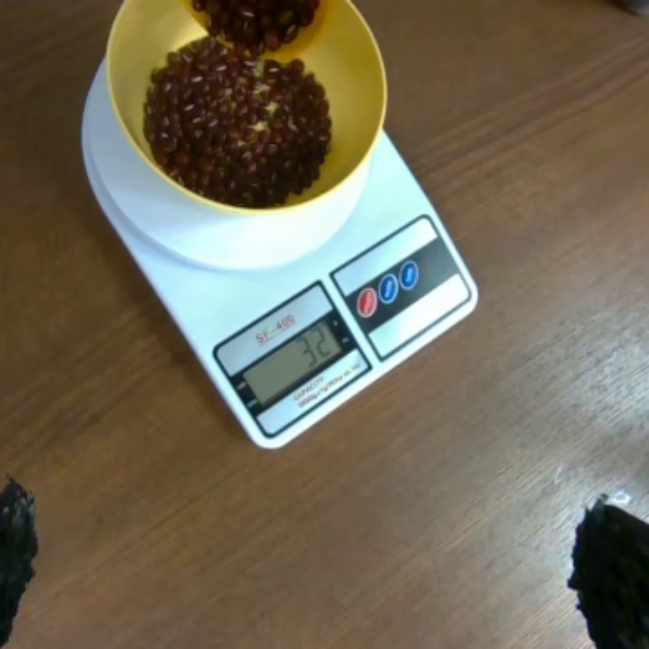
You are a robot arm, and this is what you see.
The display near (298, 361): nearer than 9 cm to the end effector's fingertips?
No
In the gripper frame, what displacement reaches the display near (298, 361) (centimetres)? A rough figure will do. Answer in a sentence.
In the gripper's own frame, the offset from the fingertips to the display near (298, 361) is 1 cm to the left, 8 cm down and 20 cm forward.
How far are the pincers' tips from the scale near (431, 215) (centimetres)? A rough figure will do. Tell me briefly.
About 26 cm straight-line.
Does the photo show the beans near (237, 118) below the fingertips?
No.
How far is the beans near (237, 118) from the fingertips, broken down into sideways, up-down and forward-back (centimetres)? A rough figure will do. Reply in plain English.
4 cm to the left, 4 cm up and 23 cm forward in the gripper frame.
